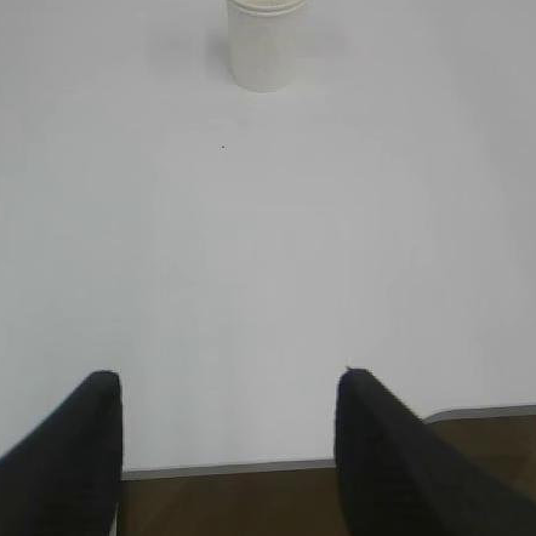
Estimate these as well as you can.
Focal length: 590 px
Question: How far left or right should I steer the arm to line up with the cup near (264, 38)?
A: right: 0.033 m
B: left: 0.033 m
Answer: A: right: 0.033 m

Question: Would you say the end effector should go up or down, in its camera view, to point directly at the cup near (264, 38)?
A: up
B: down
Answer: A: up

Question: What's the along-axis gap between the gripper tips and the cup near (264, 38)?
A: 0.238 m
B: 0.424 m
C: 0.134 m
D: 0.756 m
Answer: B: 0.424 m

